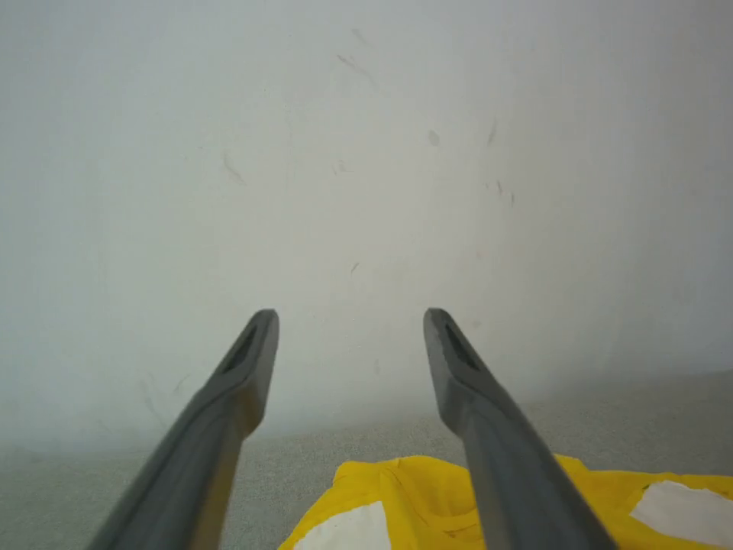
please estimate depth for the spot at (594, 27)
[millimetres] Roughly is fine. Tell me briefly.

Approximately 375 mm.

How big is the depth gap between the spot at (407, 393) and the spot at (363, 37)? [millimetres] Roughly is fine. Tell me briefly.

Close to 137 mm.

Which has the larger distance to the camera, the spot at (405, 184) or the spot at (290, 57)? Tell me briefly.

The farther one is the spot at (405, 184).

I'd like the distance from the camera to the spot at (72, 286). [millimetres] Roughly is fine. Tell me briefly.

382 mm.

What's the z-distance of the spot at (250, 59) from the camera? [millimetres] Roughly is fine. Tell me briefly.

Roughly 341 mm.

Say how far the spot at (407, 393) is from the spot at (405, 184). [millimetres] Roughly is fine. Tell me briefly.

roughly 261 mm

